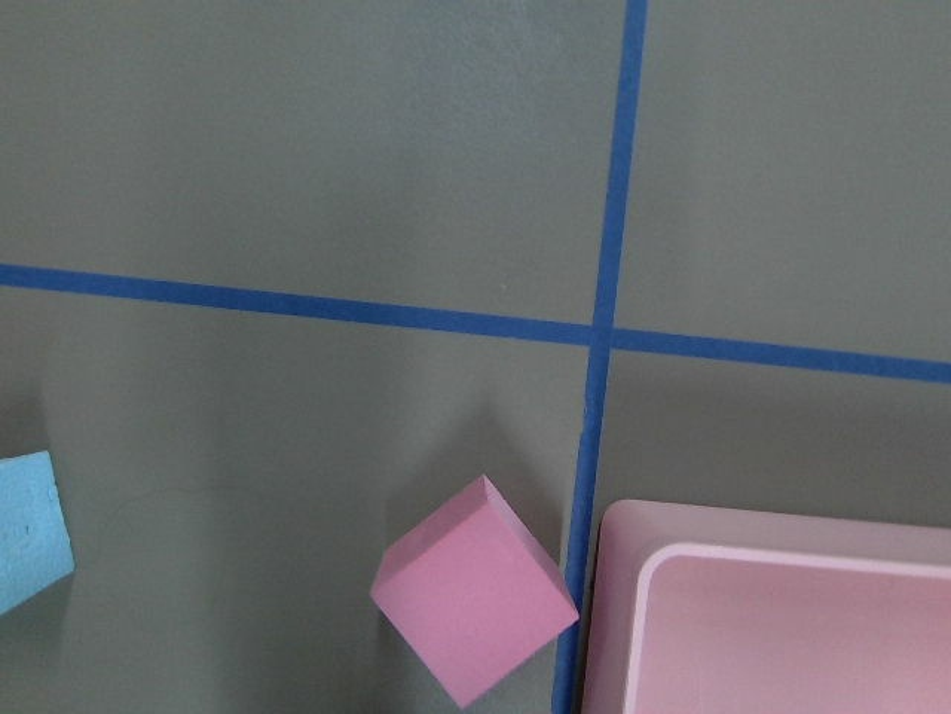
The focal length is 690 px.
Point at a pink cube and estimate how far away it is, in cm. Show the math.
Pixel: (467, 586)
Edges: (419, 525), (525, 659)
Size in pixels = sqrt((525 - 419)**2 + (659 - 525)**2) = 171 px
True size ~ 7.4 cm
Distance = focal length * true size / size in pixels = 690 * 7.4 / 171 = 29.9 cm
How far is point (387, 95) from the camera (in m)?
0.33
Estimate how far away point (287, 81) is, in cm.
32.5
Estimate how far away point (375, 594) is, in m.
0.27
